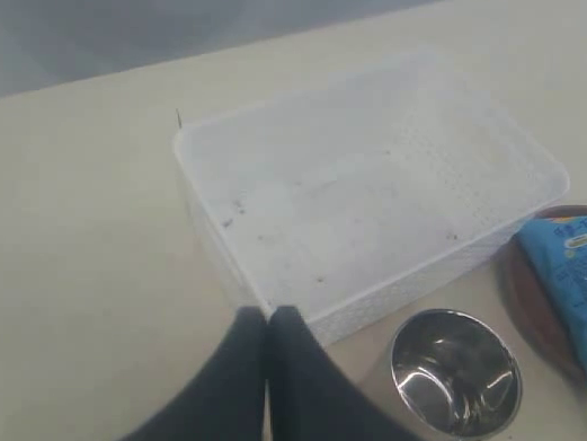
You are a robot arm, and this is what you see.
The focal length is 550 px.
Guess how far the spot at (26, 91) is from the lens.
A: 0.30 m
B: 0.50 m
B

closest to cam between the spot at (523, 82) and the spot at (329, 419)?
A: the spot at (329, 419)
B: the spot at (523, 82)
A

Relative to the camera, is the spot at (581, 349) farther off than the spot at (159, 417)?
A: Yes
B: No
A

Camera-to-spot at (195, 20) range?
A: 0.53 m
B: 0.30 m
A

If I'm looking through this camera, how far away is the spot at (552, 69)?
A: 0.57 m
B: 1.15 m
A

